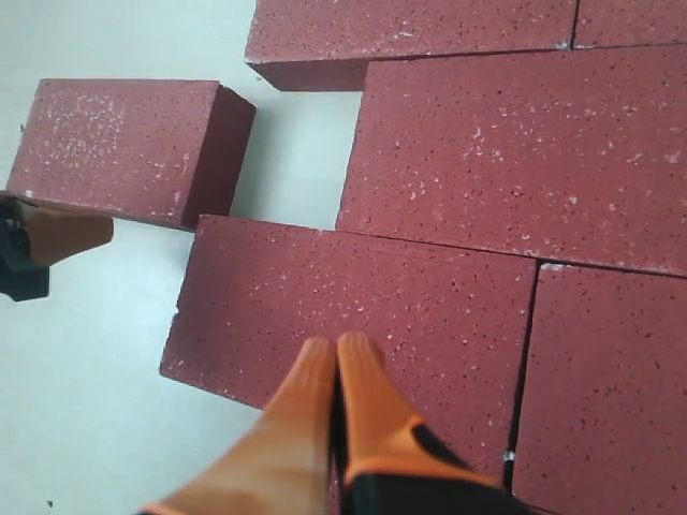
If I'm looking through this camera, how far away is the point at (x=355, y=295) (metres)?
The camera is 0.327 metres from the point at (x=355, y=295).

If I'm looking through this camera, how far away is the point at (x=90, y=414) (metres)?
The camera is 0.475 metres from the point at (x=90, y=414).

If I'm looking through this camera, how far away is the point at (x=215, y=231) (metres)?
The camera is 0.389 metres from the point at (x=215, y=231).

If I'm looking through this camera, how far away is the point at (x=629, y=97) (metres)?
The camera is 0.279 metres from the point at (x=629, y=97).

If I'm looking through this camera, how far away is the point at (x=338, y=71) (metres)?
The camera is 0.388 metres from the point at (x=338, y=71).

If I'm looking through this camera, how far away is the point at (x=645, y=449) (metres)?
The camera is 0.244 metres from the point at (x=645, y=449).

